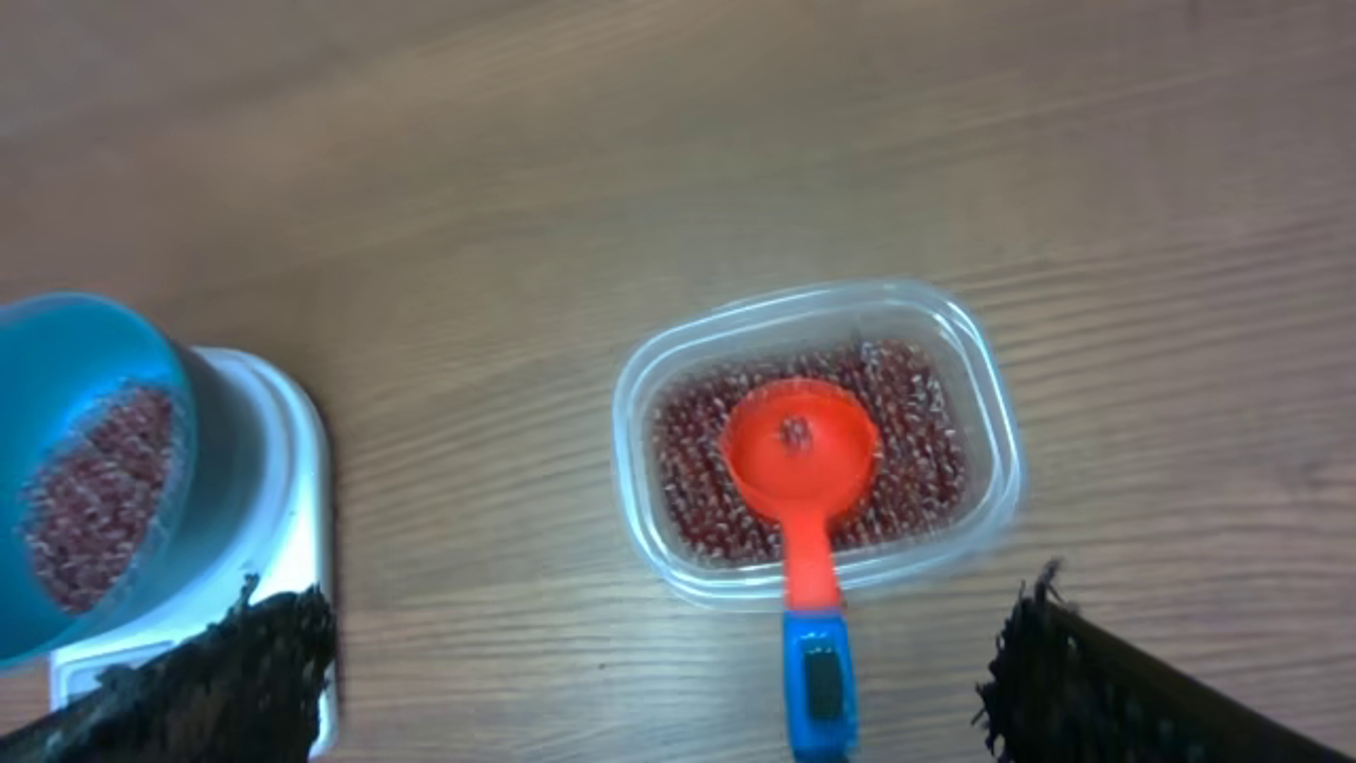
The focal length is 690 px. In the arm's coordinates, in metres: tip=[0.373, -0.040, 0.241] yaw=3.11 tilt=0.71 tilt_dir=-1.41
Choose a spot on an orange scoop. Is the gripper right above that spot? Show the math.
Orange scoop: at (797, 437)
Spot straight below the gripper: (746, 590)
Offset right in the picture ≈ 0.022 m
Offset up in the picture ≈ 0.067 m
Picture right, in the arm's axes = (cos(yaw), sin(yaw)) = (cos(3.11), sin(3.11)) = (-1.000, 0.032)
Picture up, in the arm's axes = (-sin(yaw), cos(yaw)) = (-0.032, -1.000)
Move = offset right · picture right + offset up · picture up = 0.022 · (-1.000, 0.032) + 0.067 · (-0.032, -1.000) = (-0.024, -0.066) m
New position = tip + move = (0.373, -0.040) + (-0.024, -0.066) = (0.349, -0.106) m
Distance to move = √((-0.024)² + (-0.066)²) = 0.070 m
Lined up (within 0.02 m)? 0.070 ≥ 0.02, so no
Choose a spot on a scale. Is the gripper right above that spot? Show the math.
Scale: at (280, 547)
Spot straight below the gripper: (746, 590)
Offset right in the picture ≈ -0.247 m
Offset up in the picture ≈ 0.015 m
Picture right, in the arm's axes = (cos(yaw), sin(yaw)) = (cos(3.11), sin(3.11)) = (-1.000, 0.032)
Picture up, in the arm's axes = (-sin(yaw), cos(yaw)) = (-0.032, -1.000)
Move = offset right · picture right + offset up · picture up = -0.247 · (-1.000, 0.032) + 0.015 · (-0.032, -1.000) = (0.247, -0.023) m
New position = tip + move = (0.373, -0.040) + (0.247, -0.023) = (0.620, -0.063) m
Distance to move = √(0.247² + (-0.023)²) = 0.248 m
Lined up (within 0.02 m)? 0.248 ≥ 0.02, so no
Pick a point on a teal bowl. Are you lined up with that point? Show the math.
Teal bowl: at (81, 348)
Spot straight below the gripper: (746, 590)
Offset right in the picture ≈ -0.344 m
Offset up in the picture ≈ 0.114 m
Picture right, in the arm's axes = (cos(yaw), sin(yaw)) = (cos(3.11), sin(3.11)) = (-1.000, 0.032)
Picture up, in the arm's axes = (-sin(yaw), cos(yaw)) = (-0.032, -1.000)
Move = offset right · picture right + offset up · picture up = -0.344 · (-1.000, 0.032) + 0.114 · (-0.032, -1.000) = (0.340, -0.125) m
New position = tip + move = (0.373, -0.040) + (0.340, -0.125) = (0.713, -0.165) m
Distance to move = √(0.340² + (-0.125)²) = 0.362 m
Lined up (within 0.02 m)? 0.362 ≥ 0.02, so no
